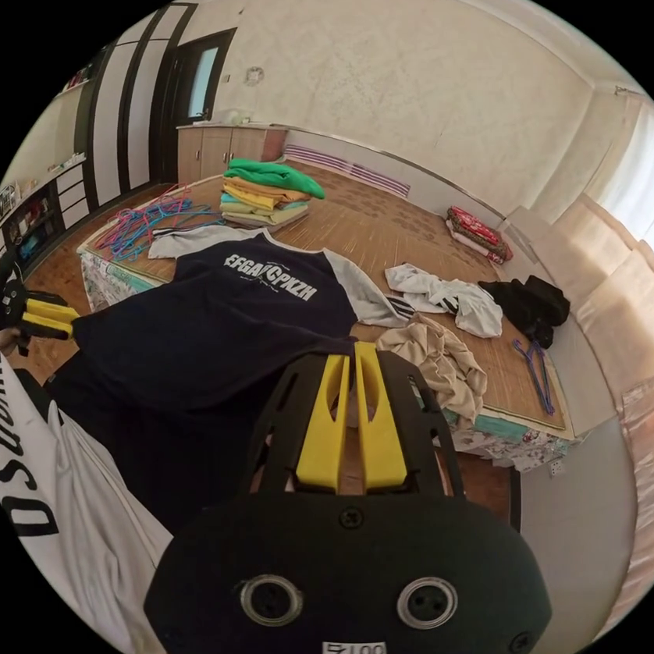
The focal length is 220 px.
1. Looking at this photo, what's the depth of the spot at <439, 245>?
about 3.9 feet
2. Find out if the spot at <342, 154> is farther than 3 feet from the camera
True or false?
true
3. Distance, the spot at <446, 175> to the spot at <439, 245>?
about 3.3 feet
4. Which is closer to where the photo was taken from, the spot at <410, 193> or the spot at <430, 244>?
the spot at <430, 244>
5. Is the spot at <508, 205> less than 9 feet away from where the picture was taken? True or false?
true
